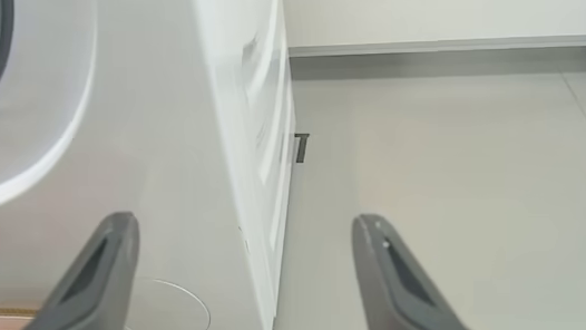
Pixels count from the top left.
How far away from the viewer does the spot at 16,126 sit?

Approx. 16.2 inches.

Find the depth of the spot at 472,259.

Approx. 26.3 inches.

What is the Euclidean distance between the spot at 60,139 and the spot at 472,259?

Approx. 19.0 inches.

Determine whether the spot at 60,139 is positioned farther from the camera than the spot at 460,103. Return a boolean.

False

